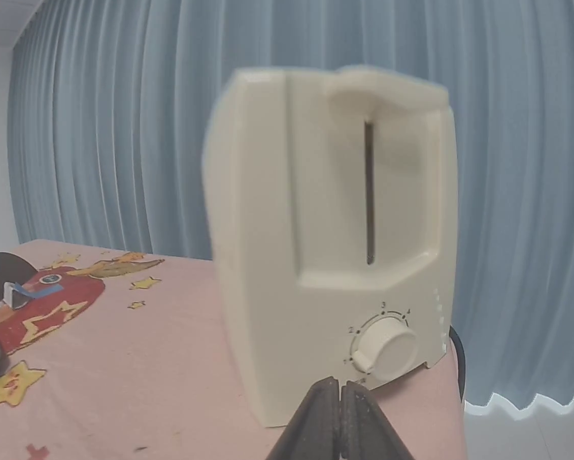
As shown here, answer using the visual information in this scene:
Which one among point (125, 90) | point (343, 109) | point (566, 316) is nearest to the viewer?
point (343, 109)

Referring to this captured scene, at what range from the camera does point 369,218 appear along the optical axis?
0.352ft

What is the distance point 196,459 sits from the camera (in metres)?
0.097

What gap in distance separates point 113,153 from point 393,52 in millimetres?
1290

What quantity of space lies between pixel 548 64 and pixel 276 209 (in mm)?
955

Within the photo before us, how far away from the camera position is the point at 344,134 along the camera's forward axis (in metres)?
0.100

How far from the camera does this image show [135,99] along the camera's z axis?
3.495 feet

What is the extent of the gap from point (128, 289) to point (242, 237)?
290mm

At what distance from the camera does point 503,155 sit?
1.899 feet

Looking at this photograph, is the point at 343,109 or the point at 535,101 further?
the point at 535,101

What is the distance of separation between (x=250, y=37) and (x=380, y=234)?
3.235ft

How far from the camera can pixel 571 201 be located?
1.609 ft

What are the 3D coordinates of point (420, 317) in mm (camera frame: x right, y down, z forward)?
(68, 46, 120)

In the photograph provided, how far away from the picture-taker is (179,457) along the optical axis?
98mm

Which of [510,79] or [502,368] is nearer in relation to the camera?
[510,79]

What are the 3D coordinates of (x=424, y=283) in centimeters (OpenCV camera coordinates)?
(6.7, 2.6, 11.7)

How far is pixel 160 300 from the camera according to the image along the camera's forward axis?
275 millimetres

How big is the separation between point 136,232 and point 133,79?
70.0 centimetres

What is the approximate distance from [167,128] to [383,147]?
1.168 metres

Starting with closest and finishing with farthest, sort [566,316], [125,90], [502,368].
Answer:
1. [566,316]
2. [502,368]
3. [125,90]

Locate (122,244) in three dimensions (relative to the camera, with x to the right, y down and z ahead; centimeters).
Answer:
(-89.7, 6.8, 135.2)

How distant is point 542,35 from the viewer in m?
0.440

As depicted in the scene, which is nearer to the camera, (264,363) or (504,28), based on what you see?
(264,363)
